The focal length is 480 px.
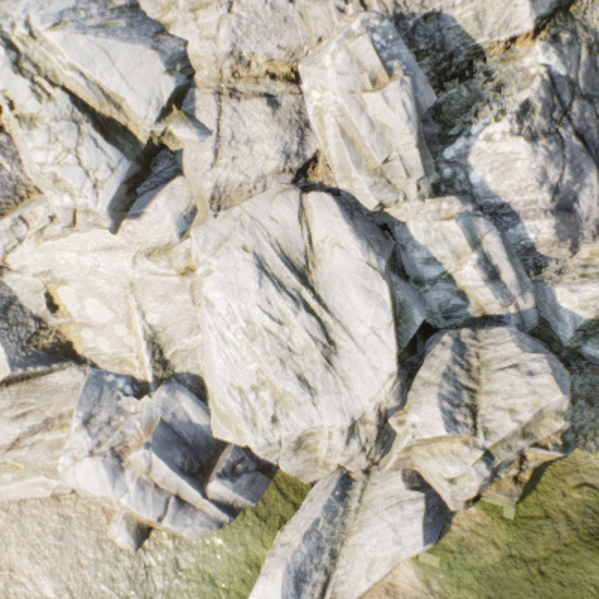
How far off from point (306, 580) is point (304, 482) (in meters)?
2.25

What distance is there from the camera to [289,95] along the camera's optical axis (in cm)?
1145

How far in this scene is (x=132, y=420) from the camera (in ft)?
39.6

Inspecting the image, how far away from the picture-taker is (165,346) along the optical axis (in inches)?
491

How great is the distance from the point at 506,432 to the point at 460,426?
842mm

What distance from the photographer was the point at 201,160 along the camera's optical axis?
1150cm

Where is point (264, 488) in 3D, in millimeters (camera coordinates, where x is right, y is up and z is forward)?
(-910, -4851, 12249)

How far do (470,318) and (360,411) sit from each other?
3.48 meters

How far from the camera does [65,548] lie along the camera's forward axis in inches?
487

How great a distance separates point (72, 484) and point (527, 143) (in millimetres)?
14053

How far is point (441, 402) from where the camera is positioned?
9.58 meters

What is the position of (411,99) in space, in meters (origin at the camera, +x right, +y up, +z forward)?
(2.32, 4.18, 10.05)

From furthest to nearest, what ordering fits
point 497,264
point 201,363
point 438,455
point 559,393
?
point 201,363, point 497,264, point 438,455, point 559,393

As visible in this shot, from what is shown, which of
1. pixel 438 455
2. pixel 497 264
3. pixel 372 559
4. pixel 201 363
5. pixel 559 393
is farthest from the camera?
pixel 201 363

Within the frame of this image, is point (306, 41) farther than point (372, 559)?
Yes

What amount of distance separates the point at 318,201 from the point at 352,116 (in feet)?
6.69

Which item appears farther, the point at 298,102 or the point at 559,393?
the point at 298,102

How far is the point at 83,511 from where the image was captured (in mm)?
12779

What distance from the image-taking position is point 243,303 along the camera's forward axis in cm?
1103

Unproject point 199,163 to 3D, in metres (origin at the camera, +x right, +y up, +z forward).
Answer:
(-2.41, 3.26, 11.51)

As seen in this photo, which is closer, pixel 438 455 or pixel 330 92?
pixel 438 455

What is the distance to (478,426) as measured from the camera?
374 inches

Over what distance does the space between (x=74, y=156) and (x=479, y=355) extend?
1038cm
